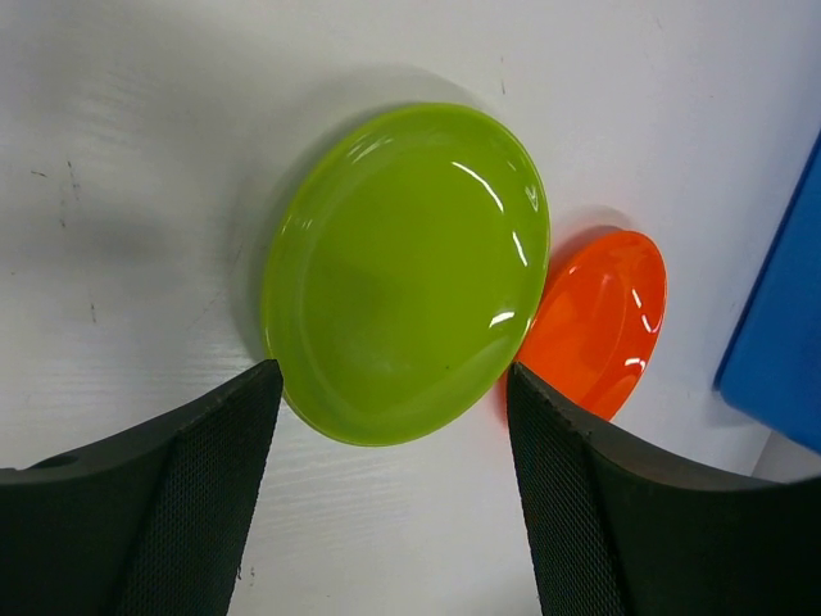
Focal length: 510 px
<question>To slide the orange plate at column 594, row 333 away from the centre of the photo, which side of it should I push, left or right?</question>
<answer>left</answer>
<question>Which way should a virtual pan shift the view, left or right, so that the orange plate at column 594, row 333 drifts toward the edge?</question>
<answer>left</answer>
